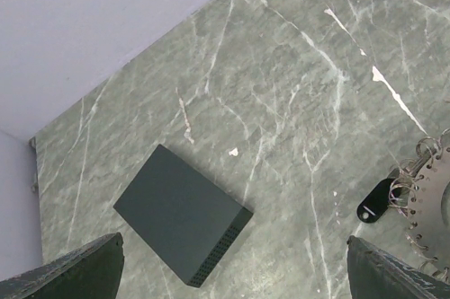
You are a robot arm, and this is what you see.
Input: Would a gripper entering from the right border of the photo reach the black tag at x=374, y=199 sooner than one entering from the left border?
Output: Yes.
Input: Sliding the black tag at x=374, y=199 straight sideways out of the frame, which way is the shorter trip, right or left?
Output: Right.
